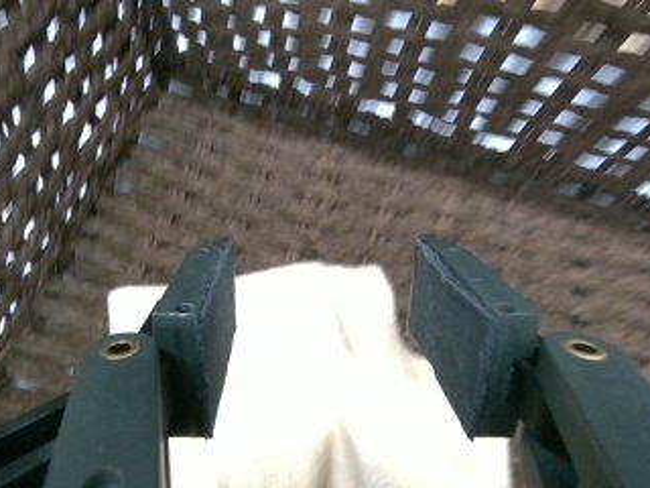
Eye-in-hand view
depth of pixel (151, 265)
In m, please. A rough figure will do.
The z-distance from the camera to pixel (151, 265) is 0.16 meters.

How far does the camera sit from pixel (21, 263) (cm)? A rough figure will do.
From where the picture was taken, pixel (21, 263) is about 13 centimeters away.

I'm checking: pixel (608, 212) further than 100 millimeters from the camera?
Yes.

